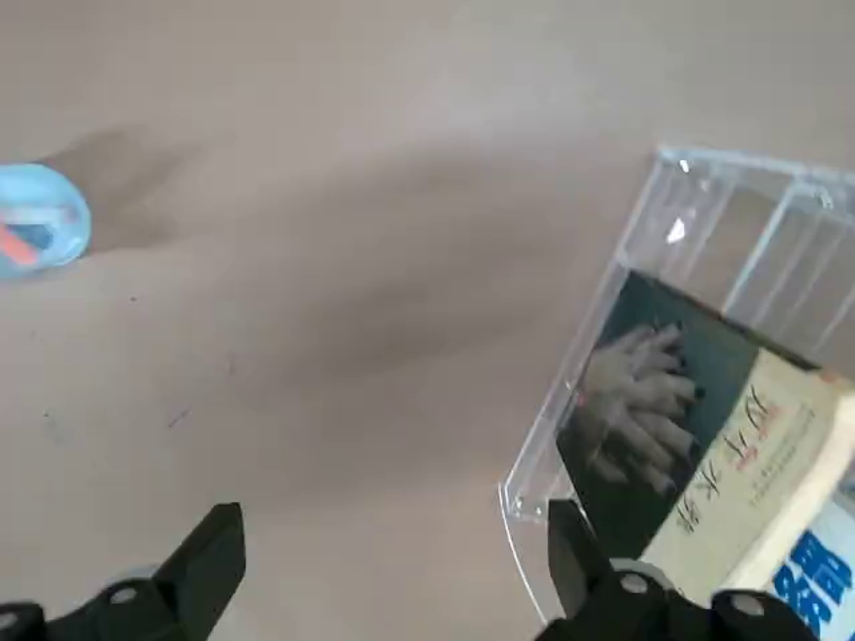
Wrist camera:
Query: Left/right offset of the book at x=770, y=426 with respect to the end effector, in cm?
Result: Probably 16.4 centimetres to the right.
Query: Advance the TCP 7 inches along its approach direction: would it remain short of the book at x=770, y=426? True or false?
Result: false
